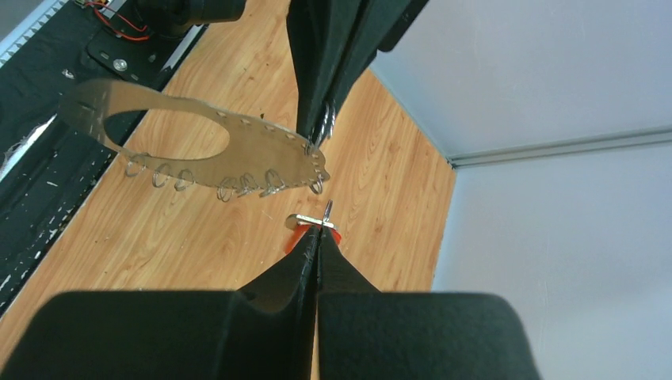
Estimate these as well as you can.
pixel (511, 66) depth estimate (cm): 67.1
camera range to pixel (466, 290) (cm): 79.1
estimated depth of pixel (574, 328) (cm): 62.5
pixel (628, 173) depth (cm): 69.5
